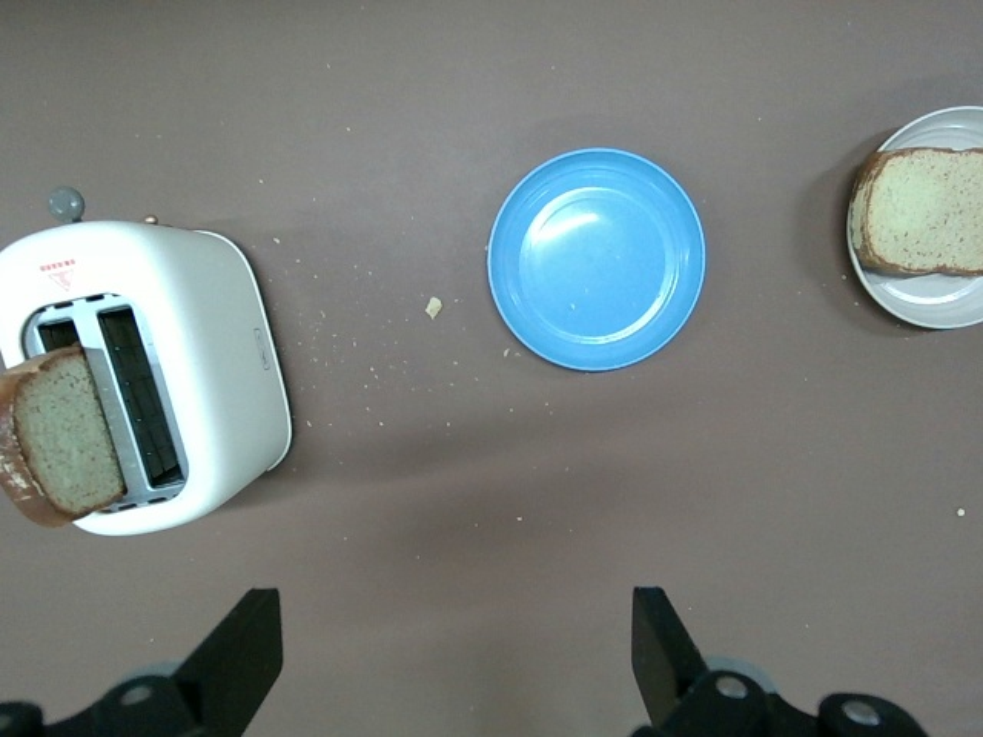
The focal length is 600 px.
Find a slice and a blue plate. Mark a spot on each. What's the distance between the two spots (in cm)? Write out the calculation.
Slice: pixel (59, 464), depth ≈ 36.7 cm
Blue plate: pixel (595, 249), depth ≈ 55.2 cm
Gap in the image plane ≈ 40.2 cm
Depth gap = 55.2 − 36.7 = 18.5 cm
Total distance = √(gap in the image plane² + depth gap²) = √(40.2² + 18.5²) = 44.3 cm
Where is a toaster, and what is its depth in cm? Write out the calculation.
Position in the image: (158, 300)
Opposite edges: (102, 221), (183, 522)
Apparent size = √((183 − 102)² + (522 − 221)²) = 312 px
Actual size ≈ 21.4 cm
Distance = focal length × actual size / apparent size = 600 × 21.4 / 312 = 41.2 cm
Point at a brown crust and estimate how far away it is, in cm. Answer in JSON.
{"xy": [19, 482], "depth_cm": 34.4}
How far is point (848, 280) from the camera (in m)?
0.57
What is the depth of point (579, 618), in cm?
61.4
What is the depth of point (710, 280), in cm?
56.7
